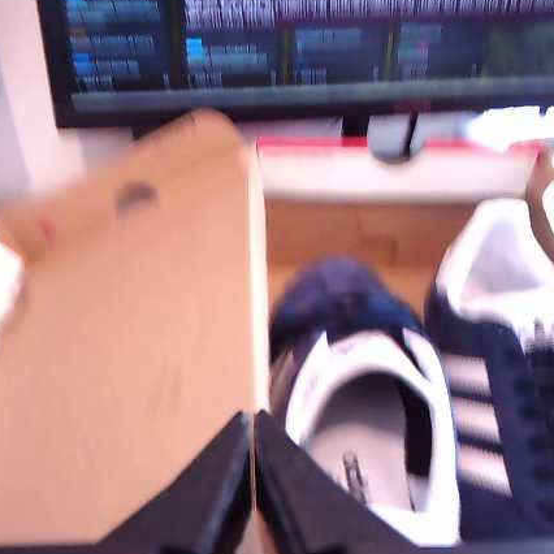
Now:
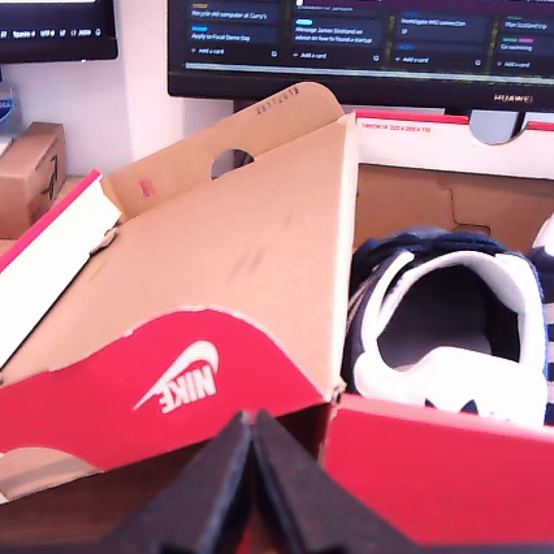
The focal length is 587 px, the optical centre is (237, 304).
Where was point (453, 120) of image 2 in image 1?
[352, 143]
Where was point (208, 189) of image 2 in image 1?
[114, 235]
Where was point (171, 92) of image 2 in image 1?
[60, 125]
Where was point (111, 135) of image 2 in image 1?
out of view
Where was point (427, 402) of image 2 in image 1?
hidden
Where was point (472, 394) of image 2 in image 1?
hidden
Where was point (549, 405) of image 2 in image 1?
[459, 471]
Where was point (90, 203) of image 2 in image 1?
out of view
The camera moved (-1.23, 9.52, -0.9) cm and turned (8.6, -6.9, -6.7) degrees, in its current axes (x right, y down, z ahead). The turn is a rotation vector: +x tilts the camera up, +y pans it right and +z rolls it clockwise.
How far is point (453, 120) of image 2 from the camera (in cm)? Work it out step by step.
Same point in image 1: (352, 143)
Lens distortion: small
With the camera's turn undone = (352, 143) rotated by (-8.6, 6.9, 6.7) degrees = (436, 249)
Disparity in y = 249 - 120 = 129 px
Pixels from centre = 249 - 304 = -55 px
Depth = (focal length × move down - pixels from centre × move ahead) / disparity = (587 × 9.52 - (-55) × (-0.9)) / 129 = (5588.24 - 49.5) / 129 = 5538.74 / 129 = 42.9 cm
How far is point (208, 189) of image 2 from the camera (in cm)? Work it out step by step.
Same point in image 1: (114, 235)
Lens distortion: small
With the camera's turn undone = (114, 235) rotated by (-8.6, 6.9, 6.7) degrees = (190, 314)
Disparity in y = 314 - 189 = 125 px
Pixels from centre = 314 - 304 = 10 px
Depth = (focal length × move down - pixels from centre × move ahead) / disparity = (587 × 9.52 - 10 × (-0.9)) / 125 = (5588.24 - (-9)) / 125 = 5597.24 / 125 = 44.8 cm
